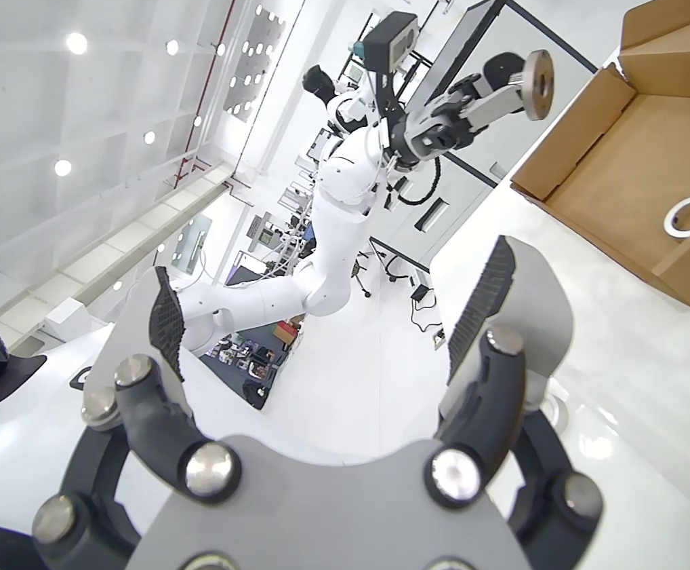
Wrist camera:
depth of the spot at pixel x=255, y=106 relative to the spot at pixel x=345, y=196, how much more The spot at pixel x=255, y=106 is 5.24m farther back.
The spot at pixel x=72, y=93 and the spot at pixel x=374, y=9: which of them is farther from the lens? The spot at pixel x=374, y=9.
Can you tell me which is farther away, the spot at pixel x=148, y=189 or the spot at pixel x=562, y=431? The spot at pixel x=148, y=189, it's more distant.
The spot at pixel x=72, y=93 from the spot at pixel x=255, y=106, distance? roughly 2.94m
what depth is the spot at pixel x=272, y=214 at That's 6.06m.
Report the point-to-point distance between the spot at pixel x=148, y=189 and the spot at pixel x=562, y=431. It's about 6.80m.
